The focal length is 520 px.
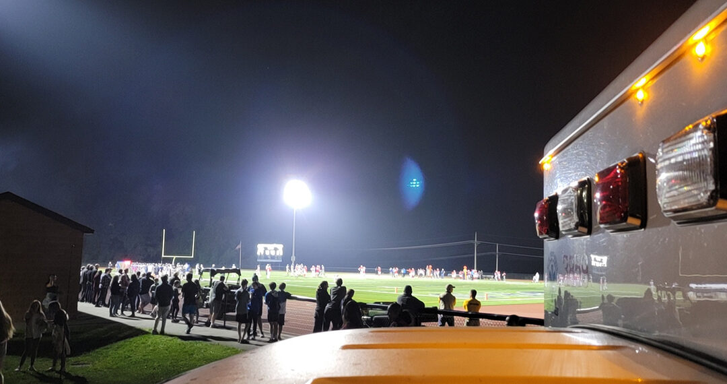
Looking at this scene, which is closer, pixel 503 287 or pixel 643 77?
pixel 643 77

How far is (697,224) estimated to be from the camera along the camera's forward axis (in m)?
1.74

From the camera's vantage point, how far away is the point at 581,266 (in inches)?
118

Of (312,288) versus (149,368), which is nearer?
(149,368)

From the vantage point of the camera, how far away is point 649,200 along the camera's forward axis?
6.91ft

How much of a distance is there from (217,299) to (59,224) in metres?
7.29

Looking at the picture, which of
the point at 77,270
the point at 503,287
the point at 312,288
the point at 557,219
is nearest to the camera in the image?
the point at 557,219

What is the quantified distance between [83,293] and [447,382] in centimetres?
2780

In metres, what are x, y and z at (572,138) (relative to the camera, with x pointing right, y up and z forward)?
(1.34, 0.34, 3.30)

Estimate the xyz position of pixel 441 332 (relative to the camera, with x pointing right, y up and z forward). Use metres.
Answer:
(0.36, -0.65, 2.38)

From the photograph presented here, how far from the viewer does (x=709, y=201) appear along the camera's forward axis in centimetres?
157

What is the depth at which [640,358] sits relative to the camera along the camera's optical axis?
1778 mm

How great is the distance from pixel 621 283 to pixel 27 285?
67.9ft

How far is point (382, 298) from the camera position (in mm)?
30047

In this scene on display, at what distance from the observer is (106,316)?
19.5 meters

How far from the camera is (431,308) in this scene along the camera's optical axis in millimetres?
6848

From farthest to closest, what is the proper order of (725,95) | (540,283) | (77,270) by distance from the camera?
(540,283), (77,270), (725,95)

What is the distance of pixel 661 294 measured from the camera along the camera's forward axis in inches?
79.0

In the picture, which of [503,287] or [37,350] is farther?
[503,287]

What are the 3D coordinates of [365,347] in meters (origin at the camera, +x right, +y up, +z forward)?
(0.01, -0.58, 1.93)

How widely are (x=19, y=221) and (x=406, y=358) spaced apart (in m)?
20.9

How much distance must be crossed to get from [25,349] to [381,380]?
1242 centimetres

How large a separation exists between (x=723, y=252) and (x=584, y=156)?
150 centimetres
